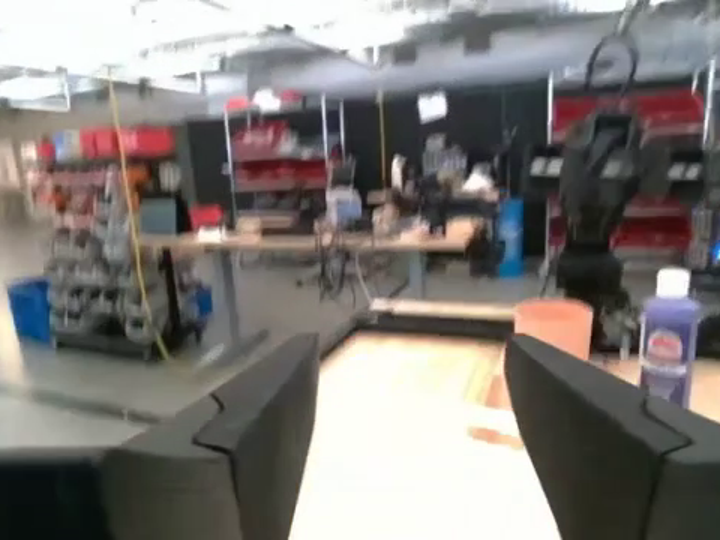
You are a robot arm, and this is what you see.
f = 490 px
[INFO] the spot at (98, 275) camera range: 2.98 m
[INFO] blue bin (x, y): (30, 306)
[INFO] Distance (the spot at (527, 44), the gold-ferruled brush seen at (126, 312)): no gold-ferruled brush visible
